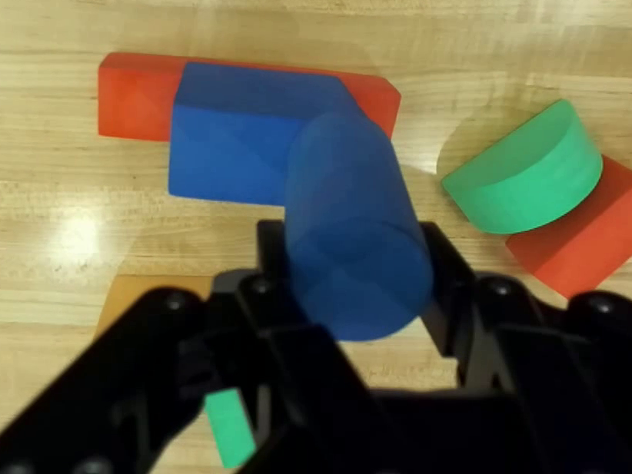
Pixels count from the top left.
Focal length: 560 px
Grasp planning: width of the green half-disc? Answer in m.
0.053 m.
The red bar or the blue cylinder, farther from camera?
The red bar.
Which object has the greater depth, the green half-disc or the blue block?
The green half-disc.
